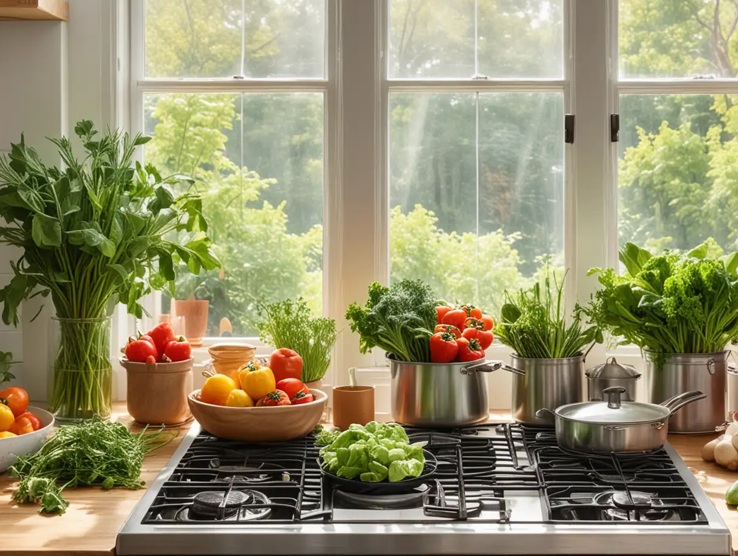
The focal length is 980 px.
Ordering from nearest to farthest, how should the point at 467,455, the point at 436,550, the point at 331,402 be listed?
the point at 436,550 → the point at 467,455 → the point at 331,402

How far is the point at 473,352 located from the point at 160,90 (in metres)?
1.26

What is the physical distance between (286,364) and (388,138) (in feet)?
2.62

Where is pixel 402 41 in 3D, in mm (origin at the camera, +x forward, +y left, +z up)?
(2959, -102, 707)

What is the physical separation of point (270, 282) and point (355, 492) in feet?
3.45

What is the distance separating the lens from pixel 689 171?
9.49 feet

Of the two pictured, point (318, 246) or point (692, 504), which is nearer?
point (692, 504)

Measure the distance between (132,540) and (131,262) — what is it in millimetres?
989

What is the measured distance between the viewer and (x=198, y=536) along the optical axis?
6.13 ft

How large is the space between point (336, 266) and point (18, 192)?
909 mm

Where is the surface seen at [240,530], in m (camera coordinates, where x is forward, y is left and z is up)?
(1.87, 0.24, -0.48)

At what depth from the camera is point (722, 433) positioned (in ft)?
8.33

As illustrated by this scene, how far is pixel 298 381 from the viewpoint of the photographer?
2.53 m

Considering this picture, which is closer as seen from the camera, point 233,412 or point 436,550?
point 436,550

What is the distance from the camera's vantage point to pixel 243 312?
3025mm

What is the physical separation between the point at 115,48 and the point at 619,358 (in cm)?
174

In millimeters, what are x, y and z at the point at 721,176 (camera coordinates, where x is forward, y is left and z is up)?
(2885, -1049, 302)

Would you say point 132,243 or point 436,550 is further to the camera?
point 132,243

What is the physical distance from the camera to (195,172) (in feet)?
9.83

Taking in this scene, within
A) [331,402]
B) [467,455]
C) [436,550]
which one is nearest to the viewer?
[436,550]

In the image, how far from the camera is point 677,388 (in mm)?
2559

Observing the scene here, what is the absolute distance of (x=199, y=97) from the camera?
3.00 meters

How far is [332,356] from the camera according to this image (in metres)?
2.97
